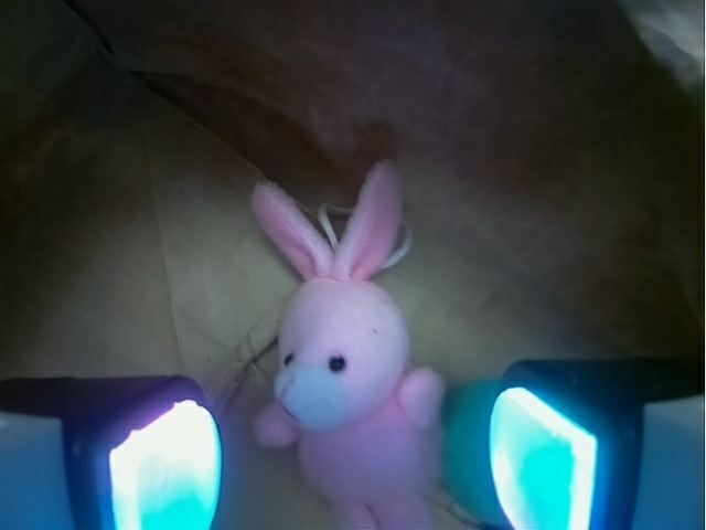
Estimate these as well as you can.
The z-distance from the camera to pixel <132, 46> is 10.0 centimeters.
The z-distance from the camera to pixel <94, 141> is 11.9 centimeters.
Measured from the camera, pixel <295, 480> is 11.4 centimeters away.
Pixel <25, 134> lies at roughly 10.4 centimeters from the camera.
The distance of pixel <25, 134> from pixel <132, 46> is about 4.4 centimeters.
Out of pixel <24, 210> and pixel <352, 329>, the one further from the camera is pixel <24, 210>.
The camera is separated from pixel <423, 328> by 11.9 centimeters.
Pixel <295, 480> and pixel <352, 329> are 5.9 centimeters apart.
